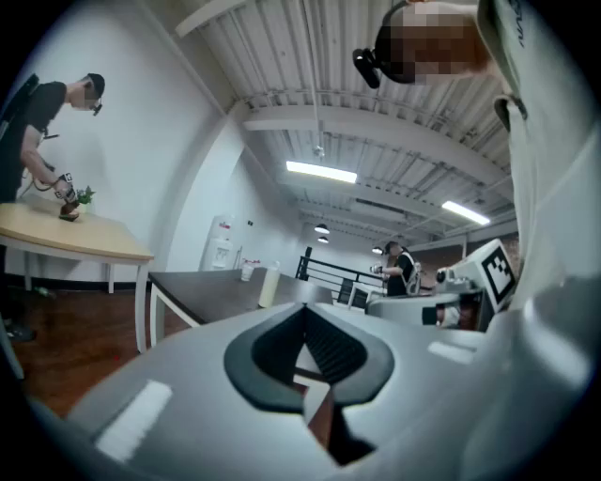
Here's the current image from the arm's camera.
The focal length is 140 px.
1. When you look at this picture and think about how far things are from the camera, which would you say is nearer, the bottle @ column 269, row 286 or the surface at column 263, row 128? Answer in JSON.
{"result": "bottle @ column 269, row 286"}
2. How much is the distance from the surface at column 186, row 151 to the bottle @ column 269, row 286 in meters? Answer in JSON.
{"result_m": 1.89}
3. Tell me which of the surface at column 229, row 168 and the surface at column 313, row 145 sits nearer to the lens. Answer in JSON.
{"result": "surface at column 229, row 168"}
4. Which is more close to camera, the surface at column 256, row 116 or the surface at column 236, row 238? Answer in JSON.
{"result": "surface at column 256, row 116"}
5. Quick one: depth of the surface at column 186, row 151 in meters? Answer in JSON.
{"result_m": 1.29}
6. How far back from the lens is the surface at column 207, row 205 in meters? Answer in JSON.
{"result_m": 1.63}
